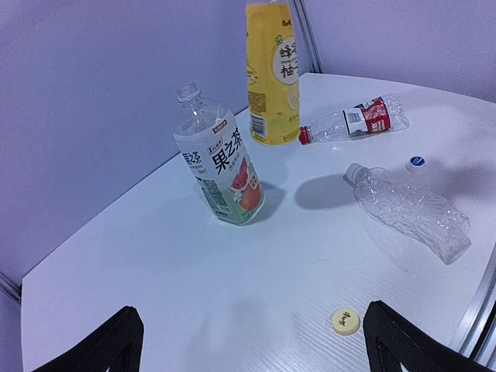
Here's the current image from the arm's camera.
So the gripper opens to 100 mm. Is the fruit-label bottle too wide for it? Yes or no? Answer: no
For the yellow cap seen at [346, 321], the stationary target, which direction must the fruit-label bottle be moved horizontally in the image? Answer: right
Where is the yellow cap seen at [346, 321] vertically in the frame compared to the fruit-label bottle, up or down? Answer: down
Would a robot that picked up the fruit-label bottle and carried it to the yellow cap seen at [346, 321] need to move it farther from the camera or closer to the camera? Answer: closer
